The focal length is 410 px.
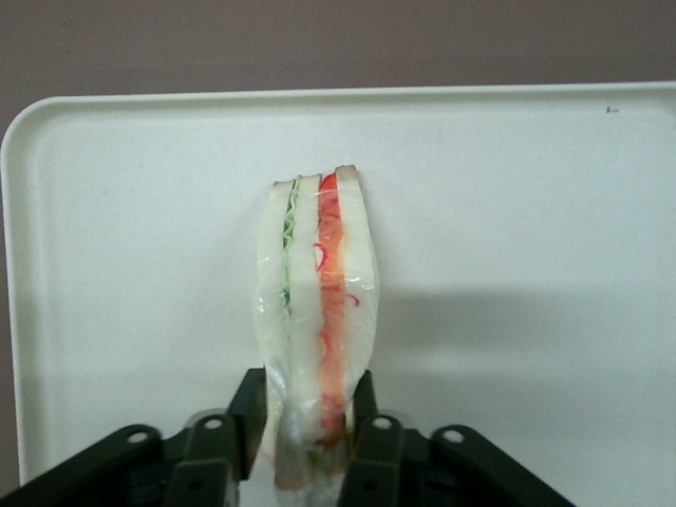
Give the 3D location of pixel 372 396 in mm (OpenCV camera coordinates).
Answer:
(10, 45, 134)

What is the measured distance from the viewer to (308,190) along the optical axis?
0.621 ft

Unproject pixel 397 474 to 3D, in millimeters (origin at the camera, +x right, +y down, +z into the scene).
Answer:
(12, 47, 89)

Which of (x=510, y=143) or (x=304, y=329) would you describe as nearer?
(x=304, y=329)

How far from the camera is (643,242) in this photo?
22.0cm

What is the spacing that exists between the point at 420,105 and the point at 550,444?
0.199 metres

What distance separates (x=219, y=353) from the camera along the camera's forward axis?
22.7 centimetres

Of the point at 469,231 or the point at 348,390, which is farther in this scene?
the point at 469,231

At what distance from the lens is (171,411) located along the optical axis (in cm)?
22.9

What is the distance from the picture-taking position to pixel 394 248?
0.223 m

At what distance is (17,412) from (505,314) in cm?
27.7

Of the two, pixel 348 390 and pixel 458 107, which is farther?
pixel 458 107

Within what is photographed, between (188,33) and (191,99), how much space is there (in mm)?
37

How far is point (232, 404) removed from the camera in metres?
0.131

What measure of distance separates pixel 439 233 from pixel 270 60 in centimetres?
13.1

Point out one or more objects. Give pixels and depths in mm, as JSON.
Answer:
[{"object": "tray", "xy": [527, 211], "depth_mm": 220}, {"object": "sandwich", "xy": [316, 286], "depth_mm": 151}]

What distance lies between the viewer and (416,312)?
224 mm

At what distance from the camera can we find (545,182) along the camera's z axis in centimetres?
21.9
